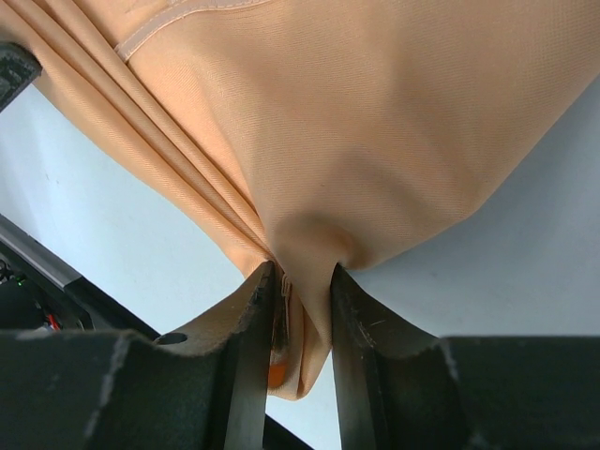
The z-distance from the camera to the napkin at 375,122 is 105 mm.
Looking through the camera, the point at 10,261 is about 406 mm away.
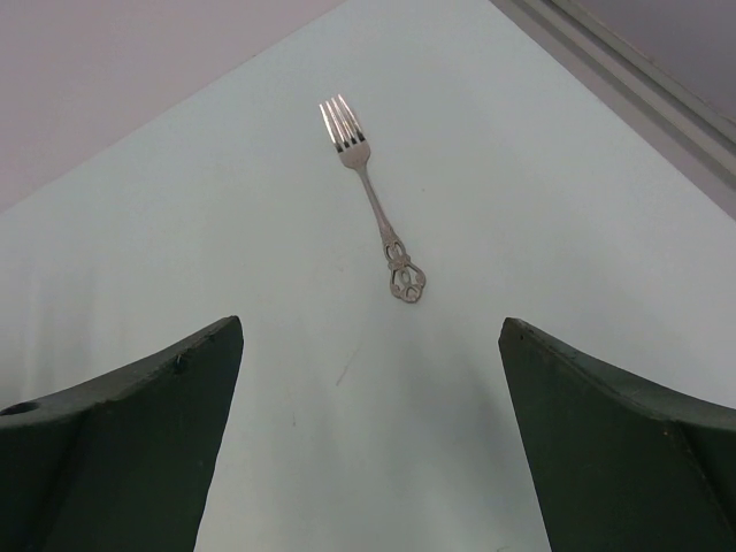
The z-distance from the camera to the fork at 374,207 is 348 mm.
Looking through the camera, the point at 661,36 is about 332 mm away.
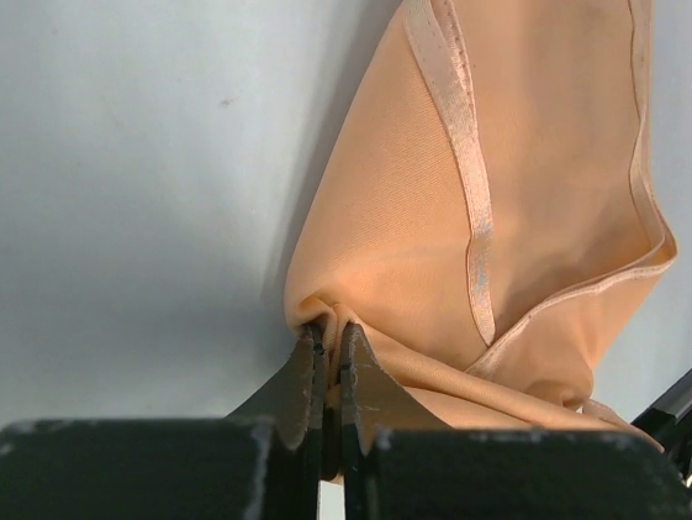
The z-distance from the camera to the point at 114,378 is 117 mm.
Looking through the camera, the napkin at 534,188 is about 207 mm away.
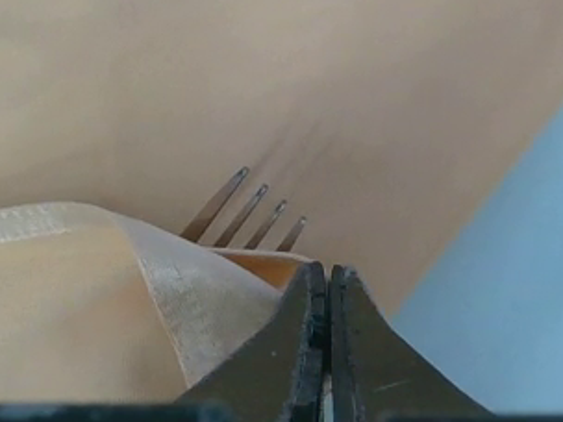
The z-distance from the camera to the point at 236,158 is 190 mm.
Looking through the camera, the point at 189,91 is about 193 mm away.
